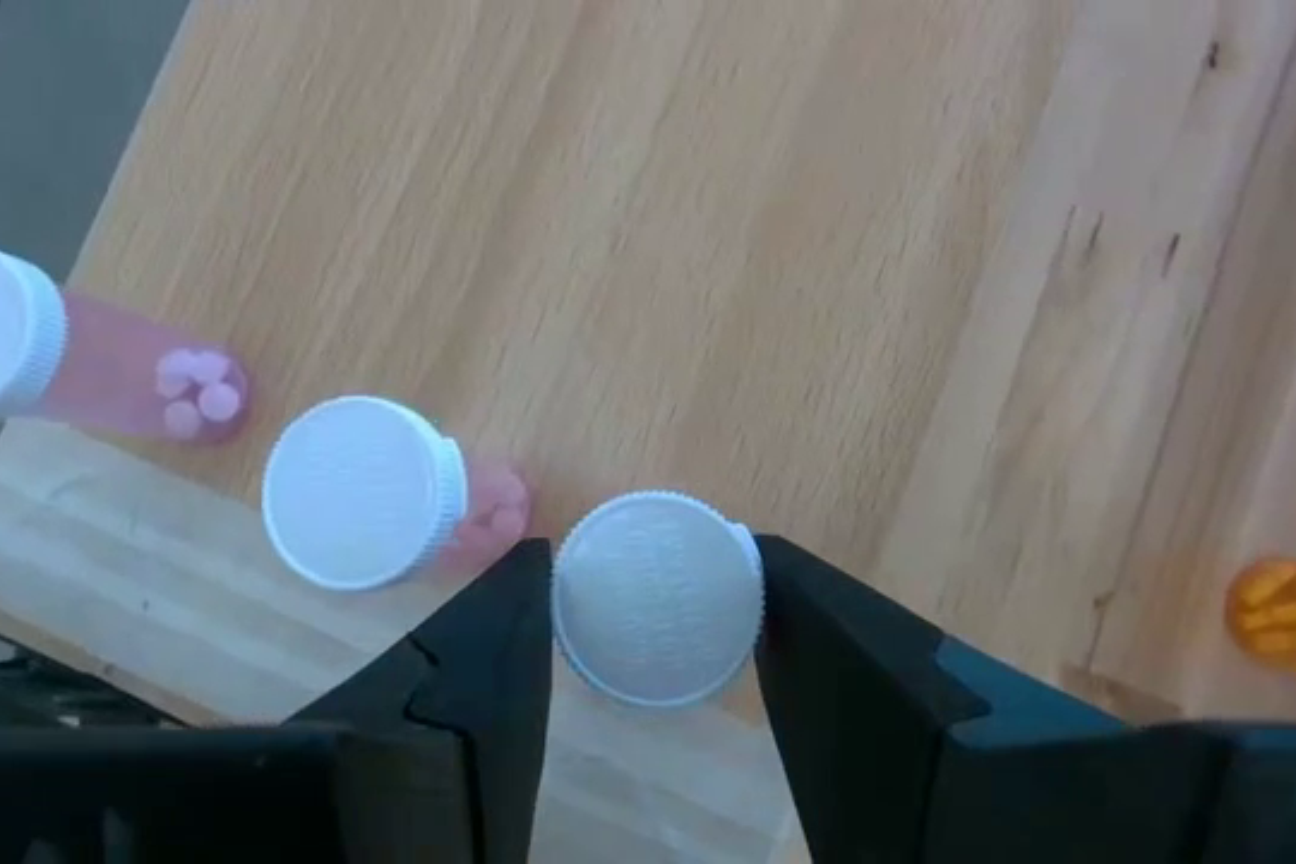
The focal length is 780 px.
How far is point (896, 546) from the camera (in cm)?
29.2
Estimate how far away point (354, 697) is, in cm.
6.3
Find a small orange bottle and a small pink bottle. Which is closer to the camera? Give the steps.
Small orange bottle: at (1280, 601), depth ≈ 26.3 cm
Small pink bottle: at (6, 346), depth ≈ 11.7 cm
Depths: 11.7 < 26.3
Closer to the camera: small pink bottle
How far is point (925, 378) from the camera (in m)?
0.157
